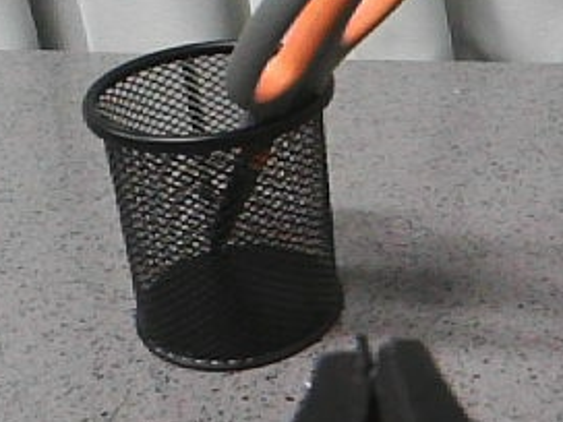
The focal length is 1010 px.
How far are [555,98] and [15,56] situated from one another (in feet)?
1.173

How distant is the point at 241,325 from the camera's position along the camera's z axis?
0.369 metres

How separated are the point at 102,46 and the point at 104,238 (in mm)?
262

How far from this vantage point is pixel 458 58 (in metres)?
0.669

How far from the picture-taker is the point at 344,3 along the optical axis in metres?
0.286

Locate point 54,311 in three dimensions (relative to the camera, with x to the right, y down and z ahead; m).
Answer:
(-0.090, 0.040, 0.422)

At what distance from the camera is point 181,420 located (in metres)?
0.355

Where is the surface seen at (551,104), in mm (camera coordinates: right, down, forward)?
(147, -58, 539)

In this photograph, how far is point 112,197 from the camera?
50.3 cm

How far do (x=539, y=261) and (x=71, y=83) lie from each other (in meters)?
0.339

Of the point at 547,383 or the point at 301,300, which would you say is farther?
the point at 301,300

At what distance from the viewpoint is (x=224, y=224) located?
0.348 metres

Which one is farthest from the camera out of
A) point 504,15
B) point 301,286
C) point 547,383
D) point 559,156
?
point 504,15

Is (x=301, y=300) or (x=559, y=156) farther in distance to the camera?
(x=559, y=156)

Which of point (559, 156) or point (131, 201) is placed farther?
point (559, 156)

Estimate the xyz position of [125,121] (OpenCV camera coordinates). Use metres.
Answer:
(-0.058, -0.034, 0.384)

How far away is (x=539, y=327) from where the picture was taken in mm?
375

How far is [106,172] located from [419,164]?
0.159m

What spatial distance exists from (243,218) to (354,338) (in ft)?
0.230

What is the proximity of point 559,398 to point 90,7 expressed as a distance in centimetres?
45.0

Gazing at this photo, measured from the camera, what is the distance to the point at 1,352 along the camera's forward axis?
15.85 inches

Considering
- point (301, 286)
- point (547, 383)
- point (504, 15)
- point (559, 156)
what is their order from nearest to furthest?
point (547, 383)
point (301, 286)
point (559, 156)
point (504, 15)

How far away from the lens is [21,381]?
386 millimetres
